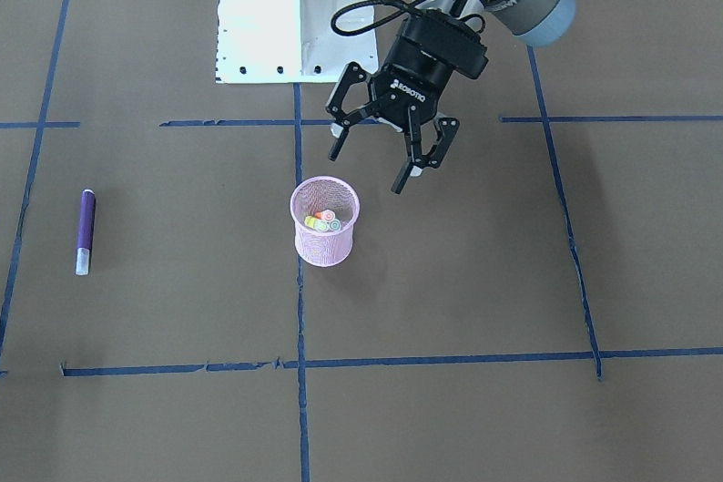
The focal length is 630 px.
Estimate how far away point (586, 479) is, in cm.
78.5
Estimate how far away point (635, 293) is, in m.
0.893
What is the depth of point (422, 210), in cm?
93.7
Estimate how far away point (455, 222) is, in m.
0.931
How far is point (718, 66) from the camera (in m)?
1.079
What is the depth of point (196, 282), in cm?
87.8
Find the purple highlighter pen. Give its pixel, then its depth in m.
(87, 209), 0.909 m
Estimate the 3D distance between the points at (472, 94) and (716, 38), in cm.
47.1
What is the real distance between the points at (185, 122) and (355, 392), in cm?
50.1
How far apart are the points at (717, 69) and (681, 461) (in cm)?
68.7
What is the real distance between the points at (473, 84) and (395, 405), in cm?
56.5
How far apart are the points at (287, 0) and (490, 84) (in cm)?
35.5
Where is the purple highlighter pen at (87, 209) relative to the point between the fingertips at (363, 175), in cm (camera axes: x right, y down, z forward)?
-39.3, 1.4, 19.1
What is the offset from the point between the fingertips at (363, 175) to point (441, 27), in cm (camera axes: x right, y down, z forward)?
7.0, -11.9, -12.0
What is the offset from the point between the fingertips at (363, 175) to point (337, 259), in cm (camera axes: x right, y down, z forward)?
-3.2, 8.7, 17.2
